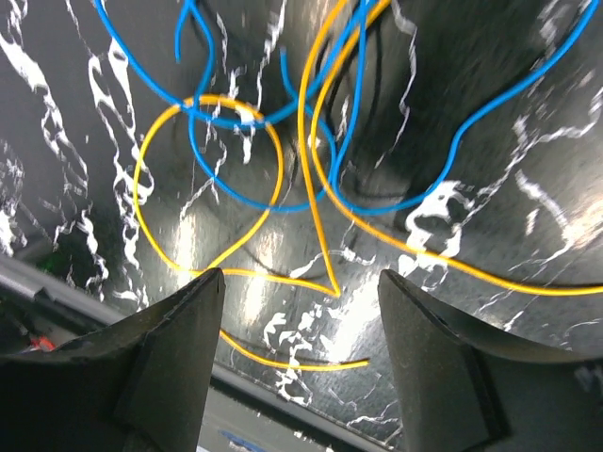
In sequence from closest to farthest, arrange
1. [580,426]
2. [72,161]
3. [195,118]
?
[580,426], [195,118], [72,161]

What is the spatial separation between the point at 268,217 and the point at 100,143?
0.101 m

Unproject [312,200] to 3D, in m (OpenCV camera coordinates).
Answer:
(0.003, -0.013, 0.165)

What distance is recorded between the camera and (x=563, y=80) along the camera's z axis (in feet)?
0.372

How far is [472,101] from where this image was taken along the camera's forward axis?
125 millimetres

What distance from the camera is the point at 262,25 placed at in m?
0.136

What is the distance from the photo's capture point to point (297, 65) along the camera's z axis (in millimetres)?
139

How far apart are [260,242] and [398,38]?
0.116 m

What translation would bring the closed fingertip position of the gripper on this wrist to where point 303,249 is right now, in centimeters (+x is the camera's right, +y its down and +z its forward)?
(0.1, -1.0, 3.8)

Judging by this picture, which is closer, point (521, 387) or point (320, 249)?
point (521, 387)

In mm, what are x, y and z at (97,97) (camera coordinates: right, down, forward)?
(-103, -66, 181)

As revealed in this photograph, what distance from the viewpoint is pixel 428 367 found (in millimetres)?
90

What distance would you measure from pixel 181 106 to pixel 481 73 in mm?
118

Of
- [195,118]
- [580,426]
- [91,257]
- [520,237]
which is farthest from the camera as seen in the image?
[91,257]

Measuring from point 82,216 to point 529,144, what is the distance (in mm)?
250

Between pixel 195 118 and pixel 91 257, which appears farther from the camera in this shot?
pixel 91 257

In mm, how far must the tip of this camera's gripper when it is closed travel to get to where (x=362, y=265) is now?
43

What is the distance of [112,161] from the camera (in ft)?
0.663

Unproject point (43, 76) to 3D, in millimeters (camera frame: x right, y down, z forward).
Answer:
(-134, -78, 187)

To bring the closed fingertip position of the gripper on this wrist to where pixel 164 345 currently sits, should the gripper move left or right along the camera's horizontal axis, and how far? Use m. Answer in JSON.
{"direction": "left", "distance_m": 0.031}

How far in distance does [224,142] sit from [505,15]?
11.7cm

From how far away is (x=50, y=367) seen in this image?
1.88 inches

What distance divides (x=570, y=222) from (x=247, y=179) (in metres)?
0.134

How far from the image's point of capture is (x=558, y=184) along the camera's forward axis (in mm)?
130

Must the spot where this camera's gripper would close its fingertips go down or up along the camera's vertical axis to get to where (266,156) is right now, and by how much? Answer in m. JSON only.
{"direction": "up", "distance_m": 0.052}

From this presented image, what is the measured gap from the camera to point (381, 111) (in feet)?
0.452

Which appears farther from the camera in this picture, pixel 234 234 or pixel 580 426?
pixel 234 234
